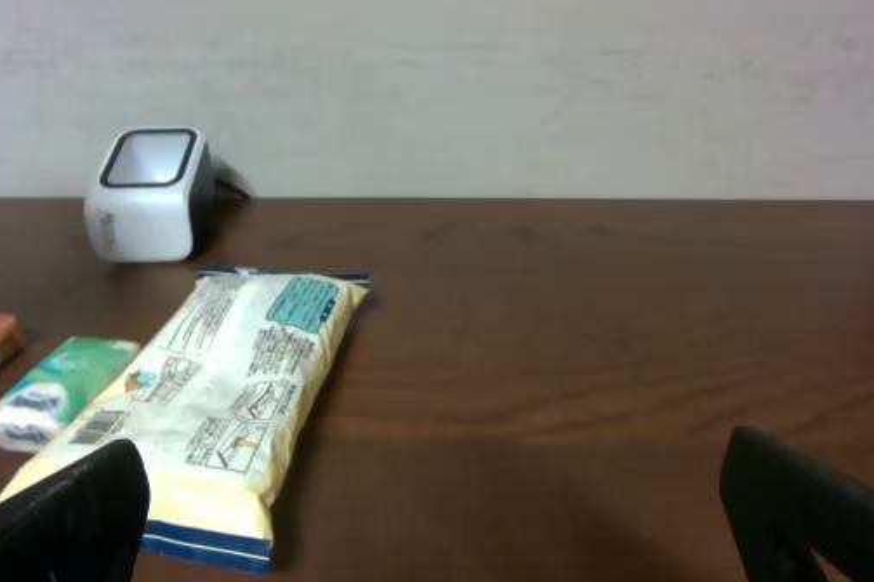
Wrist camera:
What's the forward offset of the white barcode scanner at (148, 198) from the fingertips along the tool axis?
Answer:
~37.8 cm
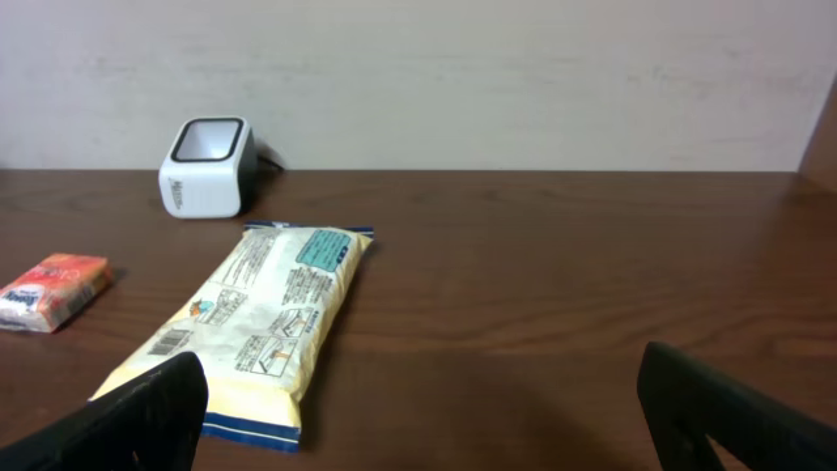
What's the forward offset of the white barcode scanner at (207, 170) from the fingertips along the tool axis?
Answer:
~37.8 cm
